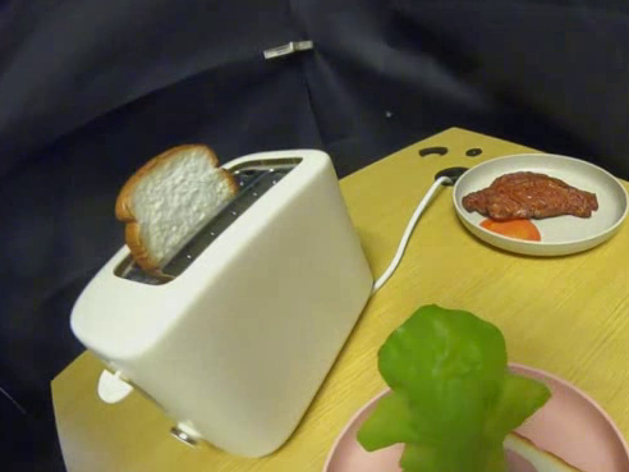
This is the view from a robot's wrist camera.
(1) From the viewpoint of this shot, is the grey plate at pixel (597, 219) under 200 millimetres away? True or false?
Solution: False.
(2) Looking at this photo, what's the depth of pixel (148, 409) (millimetres)? Answer in a sentence.
Solution: The camera sees pixel (148, 409) at a depth of 383 millimetres.
(3) Give the depth of pixel (311, 183) relative to the camera. Answer in millimetres. Answer in a sentence.
Solution: Looking through the camera, pixel (311, 183) is about 301 millimetres away.
(4) Depth to the toaster at pixel (233, 321), please. Answer in millimetres. Answer in a sentence.
Solution: Seen from the camera, the toaster at pixel (233, 321) lies at a depth of 247 millimetres.
(5) what is distance of the pink plate at pixel (597, 443) to the camera
Answer in millimetres. Answer in a sentence.
Solution: From where the picture was taken, the pink plate at pixel (597, 443) is about 188 millimetres away.
